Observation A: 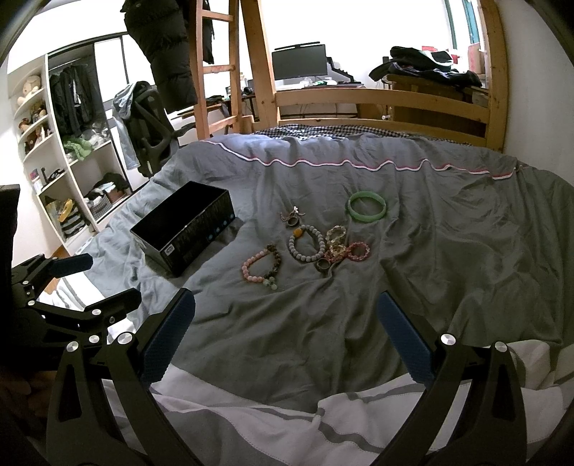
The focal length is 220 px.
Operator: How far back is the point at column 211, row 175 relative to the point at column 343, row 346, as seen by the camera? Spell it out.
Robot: twelve inches
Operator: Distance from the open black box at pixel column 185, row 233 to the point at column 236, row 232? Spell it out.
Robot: four inches
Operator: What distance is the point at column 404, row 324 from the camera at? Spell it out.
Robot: three inches
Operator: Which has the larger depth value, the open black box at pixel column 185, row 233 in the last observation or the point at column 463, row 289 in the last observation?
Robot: the open black box at pixel column 185, row 233 in the last observation
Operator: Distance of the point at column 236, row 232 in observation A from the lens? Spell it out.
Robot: sixteen inches
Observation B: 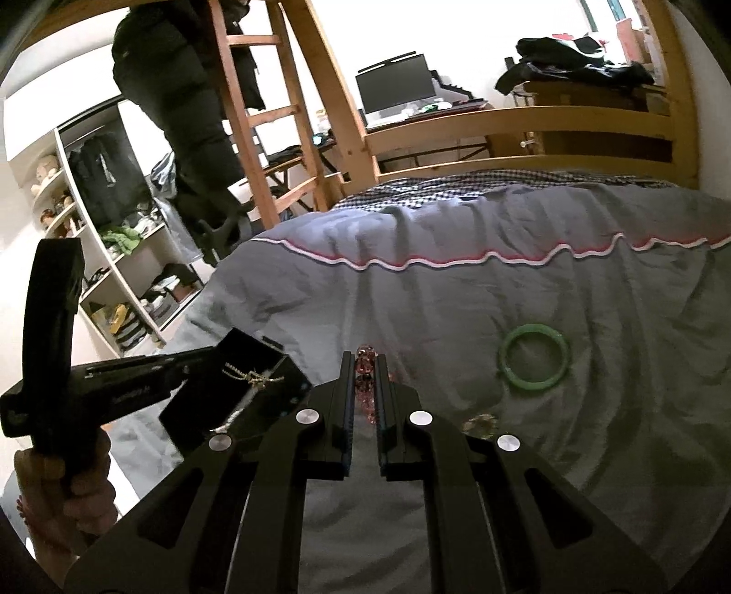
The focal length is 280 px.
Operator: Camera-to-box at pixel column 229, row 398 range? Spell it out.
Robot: thirteen inches
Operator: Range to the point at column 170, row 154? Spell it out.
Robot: forty-one inches
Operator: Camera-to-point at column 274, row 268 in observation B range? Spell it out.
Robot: eighteen inches
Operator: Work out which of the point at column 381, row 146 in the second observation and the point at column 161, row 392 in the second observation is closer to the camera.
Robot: the point at column 161, row 392 in the second observation
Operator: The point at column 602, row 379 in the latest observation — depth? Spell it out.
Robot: seven inches
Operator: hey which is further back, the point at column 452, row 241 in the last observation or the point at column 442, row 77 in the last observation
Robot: the point at column 442, row 77 in the last observation
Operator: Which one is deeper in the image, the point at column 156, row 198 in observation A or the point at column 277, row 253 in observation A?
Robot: the point at column 156, row 198 in observation A
